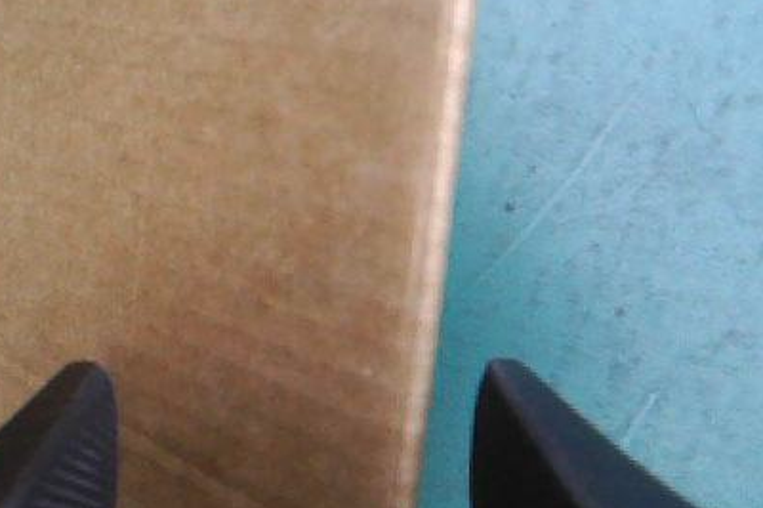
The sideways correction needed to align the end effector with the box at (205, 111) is 1.1 centimeters to the left.
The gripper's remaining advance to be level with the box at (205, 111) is 1.4 centimeters.
